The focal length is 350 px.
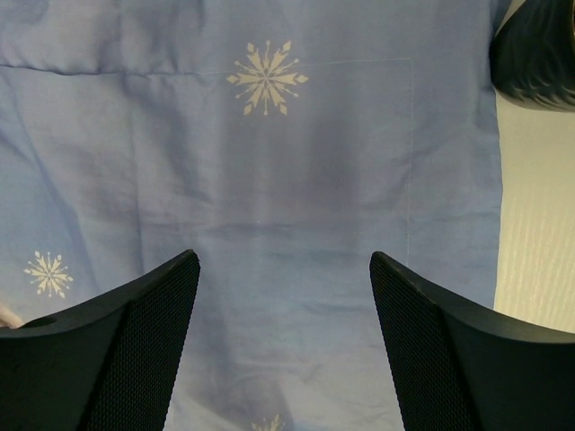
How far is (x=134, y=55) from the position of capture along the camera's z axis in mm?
194

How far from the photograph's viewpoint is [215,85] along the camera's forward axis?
0.638ft

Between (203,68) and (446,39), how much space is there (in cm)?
12.8

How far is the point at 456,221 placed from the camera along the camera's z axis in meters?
0.194

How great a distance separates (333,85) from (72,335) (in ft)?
0.546

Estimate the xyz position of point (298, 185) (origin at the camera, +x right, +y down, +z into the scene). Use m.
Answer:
(0.005, -0.017, 0.200)

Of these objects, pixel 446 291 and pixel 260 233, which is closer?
pixel 446 291

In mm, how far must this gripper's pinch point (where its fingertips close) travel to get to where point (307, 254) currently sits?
60

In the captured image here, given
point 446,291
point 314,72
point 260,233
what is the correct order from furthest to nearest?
point 260,233, point 314,72, point 446,291

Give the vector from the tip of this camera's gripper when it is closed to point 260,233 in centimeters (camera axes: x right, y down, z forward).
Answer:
(-1.4, -0.8, 5.9)

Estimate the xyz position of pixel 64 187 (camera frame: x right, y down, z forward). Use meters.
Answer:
(-0.138, -0.017, 0.214)

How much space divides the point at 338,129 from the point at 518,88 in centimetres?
8.5

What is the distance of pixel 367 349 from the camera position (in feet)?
0.707

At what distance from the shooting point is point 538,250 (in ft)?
0.631

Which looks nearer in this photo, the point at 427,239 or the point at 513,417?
the point at 513,417

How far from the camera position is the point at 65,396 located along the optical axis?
0.063 metres

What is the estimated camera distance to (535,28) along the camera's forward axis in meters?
0.132

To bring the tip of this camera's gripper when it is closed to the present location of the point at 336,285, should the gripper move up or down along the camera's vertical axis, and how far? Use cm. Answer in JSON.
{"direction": "down", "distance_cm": 2.4}

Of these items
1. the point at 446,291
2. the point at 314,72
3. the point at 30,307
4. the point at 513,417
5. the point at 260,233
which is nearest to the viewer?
the point at 513,417

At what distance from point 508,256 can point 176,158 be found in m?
0.196

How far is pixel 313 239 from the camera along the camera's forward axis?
20.6 centimetres

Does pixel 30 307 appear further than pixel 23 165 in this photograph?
Yes

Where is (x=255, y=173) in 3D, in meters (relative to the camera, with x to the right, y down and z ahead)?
(-0.019, -0.024, 0.202)

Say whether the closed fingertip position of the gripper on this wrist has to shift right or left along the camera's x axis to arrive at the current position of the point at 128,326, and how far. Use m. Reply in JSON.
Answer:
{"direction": "left", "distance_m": 0.036}

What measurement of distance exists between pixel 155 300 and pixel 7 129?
18.9cm

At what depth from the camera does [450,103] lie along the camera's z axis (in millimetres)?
182

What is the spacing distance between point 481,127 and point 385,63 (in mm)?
60
